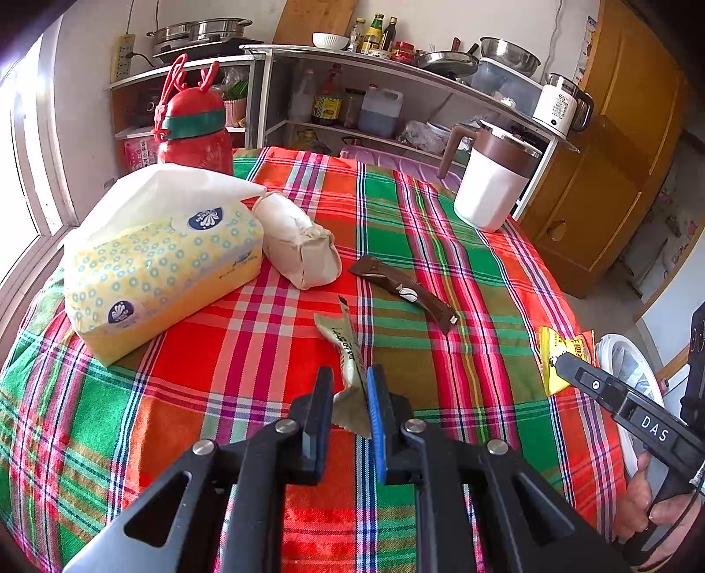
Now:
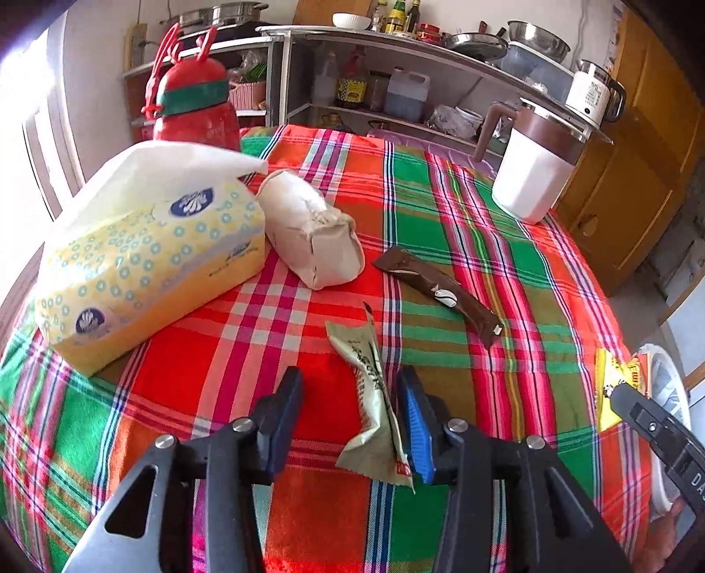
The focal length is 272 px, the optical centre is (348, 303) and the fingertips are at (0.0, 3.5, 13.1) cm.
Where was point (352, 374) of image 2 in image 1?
[336, 352]
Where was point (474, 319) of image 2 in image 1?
[432, 311]
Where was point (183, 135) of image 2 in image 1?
[186, 157]
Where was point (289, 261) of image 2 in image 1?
[281, 268]
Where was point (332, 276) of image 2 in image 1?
[317, 279]
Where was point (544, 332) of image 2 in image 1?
[497, 321]
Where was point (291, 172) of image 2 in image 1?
[279, 193]
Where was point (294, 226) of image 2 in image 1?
[286, 239]
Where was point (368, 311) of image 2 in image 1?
[345, 306]
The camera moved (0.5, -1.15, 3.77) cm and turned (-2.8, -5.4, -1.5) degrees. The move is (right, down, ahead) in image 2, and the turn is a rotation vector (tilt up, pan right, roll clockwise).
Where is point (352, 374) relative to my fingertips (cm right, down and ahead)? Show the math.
Same point in image 1: (336, 352)
Lens distortion: small
Without the rotation = (336, 352) rotated by (2.8, 5.4, 1.5) degrees = (361, 338)
Parallax in y = 338 − 374 = -36 px
Pixels from centre = 338 − 303 = 35 px
Depth = (focal length × move down − pixels from centre × move ahead) ÷ parallax = (272 × (-1.15) − 35 × 3.77) ÷ (-36) = (-312.8 − 131.95) ÷ (-36) = -444.75 ÷ (-36) = 12.4 cm
Right of the camera = (x − centre x) × depth ÷ focal length = (352 − 348) × 12.4 ÷ 272 = 0.2 cm
Down from the camera = (y − centre y) × depth ÷ focal length = (374 − 303) × 12.4 ÷ 272 = 3.2 cm
From the fingertips = (right, down, depth) − fingertips = (0.2, 3.2, 12.4) − (0.0, 3.5, 13.1) = (0.2, -0.3, -0.7) cm
Between the fingers? yes
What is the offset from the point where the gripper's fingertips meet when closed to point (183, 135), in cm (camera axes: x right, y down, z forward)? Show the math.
Same point in image 1: (186, 157)
Lens distortion: too large to triangulate
Depth ≈ 14.7 cm
Right of the camera ≈ -12.5 cm
Down from the camera ≈ -12.7 cm
From the fingertips = (right, down, depth) − fingertips = (-12.5, -12.7, 14.7) − (0.0, 3.5, 13.1) = (-12.5, -16.2, 1.6) cm
Between the fingers? no
